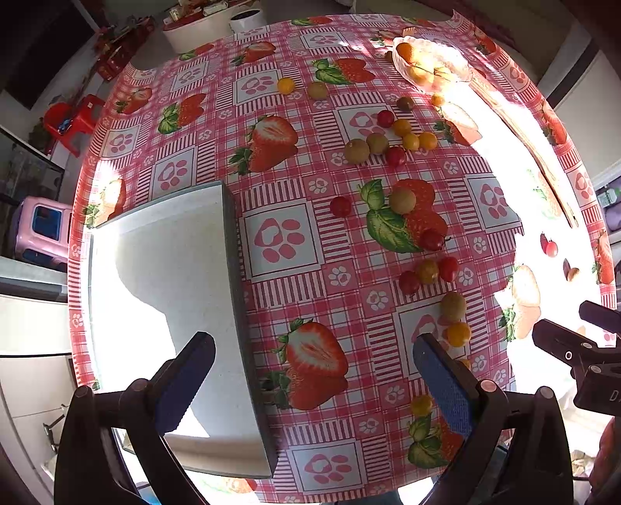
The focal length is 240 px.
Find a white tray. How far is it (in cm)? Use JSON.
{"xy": [162, 272], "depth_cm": 22.4}
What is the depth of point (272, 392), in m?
0.200
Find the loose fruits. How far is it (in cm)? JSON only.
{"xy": [427, 269], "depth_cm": 19.3}
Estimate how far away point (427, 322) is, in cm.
20.1
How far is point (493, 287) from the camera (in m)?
0.200
